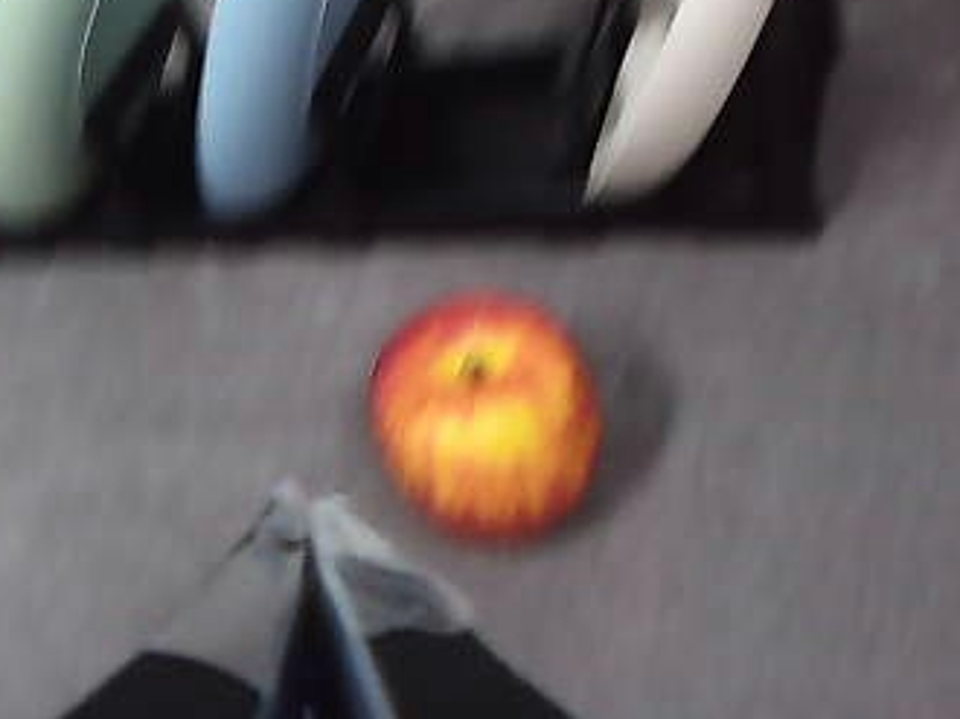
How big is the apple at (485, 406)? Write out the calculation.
Actual size ≈ 7.6 cm
Opposite edges: (485, 292), (485, 539)
Size in the image = 539 − 292 = 247 px
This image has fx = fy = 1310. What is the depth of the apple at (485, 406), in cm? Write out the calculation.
Distance from the camera = focal length × actual size / size in the image = 1310 × 7.6 / 247 = 40.3 cm
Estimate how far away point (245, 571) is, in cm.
11.2
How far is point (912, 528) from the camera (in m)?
0.376
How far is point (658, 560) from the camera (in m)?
0.398
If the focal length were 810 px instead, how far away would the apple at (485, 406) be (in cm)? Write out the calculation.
Distance from the camera = focal length × actual size / size in the image = 810 × 7.6 / 247 = 24.9 cm
